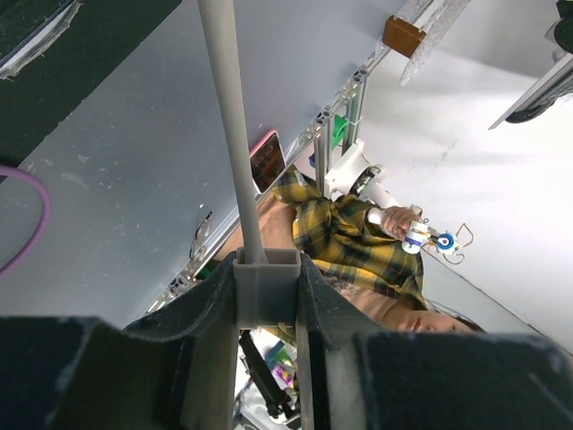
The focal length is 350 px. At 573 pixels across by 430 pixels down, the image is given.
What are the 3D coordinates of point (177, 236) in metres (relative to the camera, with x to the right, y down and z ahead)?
(-0.163, 0.028, 0.531)

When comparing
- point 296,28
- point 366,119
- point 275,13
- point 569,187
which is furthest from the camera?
point 366,119

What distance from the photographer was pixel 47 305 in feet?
1.27

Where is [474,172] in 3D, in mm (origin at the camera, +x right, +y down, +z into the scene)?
(725, -171, 1331)

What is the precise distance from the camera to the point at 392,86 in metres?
1.22

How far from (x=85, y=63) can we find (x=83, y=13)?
3.4 cm

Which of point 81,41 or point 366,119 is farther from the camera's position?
point 366,119

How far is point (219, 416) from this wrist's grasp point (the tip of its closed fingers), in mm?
68

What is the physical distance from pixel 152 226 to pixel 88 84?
22.4cm

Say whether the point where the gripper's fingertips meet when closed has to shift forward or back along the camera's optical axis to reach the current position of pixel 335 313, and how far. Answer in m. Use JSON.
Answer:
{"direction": "back", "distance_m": 0.067}

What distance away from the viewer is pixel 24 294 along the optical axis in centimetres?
34.9

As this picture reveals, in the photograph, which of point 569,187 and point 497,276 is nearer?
point 569,187

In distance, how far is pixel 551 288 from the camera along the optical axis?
65.37 inches

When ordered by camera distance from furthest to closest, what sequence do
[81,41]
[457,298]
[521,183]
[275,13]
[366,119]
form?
[457,298]
[366,119]
[521,183]
[275,13]
[81,41]

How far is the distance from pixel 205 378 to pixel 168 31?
0.30 meters

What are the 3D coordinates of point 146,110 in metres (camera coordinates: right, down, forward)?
(-0.130, -0.100, 0.326)

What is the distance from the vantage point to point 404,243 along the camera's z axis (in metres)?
0.96

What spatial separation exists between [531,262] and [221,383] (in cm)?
188.4

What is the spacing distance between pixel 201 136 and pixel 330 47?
0.27 m

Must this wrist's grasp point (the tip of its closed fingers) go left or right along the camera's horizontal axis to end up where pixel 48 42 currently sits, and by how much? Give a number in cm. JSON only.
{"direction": "left", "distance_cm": 14.7}

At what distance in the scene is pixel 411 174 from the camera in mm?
1643

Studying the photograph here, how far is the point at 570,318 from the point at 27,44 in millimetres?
2375

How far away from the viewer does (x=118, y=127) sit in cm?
31.3

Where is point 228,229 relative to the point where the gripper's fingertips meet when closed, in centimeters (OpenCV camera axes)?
(-10.4, 0.7, 53.1)

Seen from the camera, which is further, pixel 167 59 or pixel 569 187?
pixel 569 187

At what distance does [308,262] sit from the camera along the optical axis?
128 mm

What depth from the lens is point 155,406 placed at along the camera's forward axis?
0.06 meters
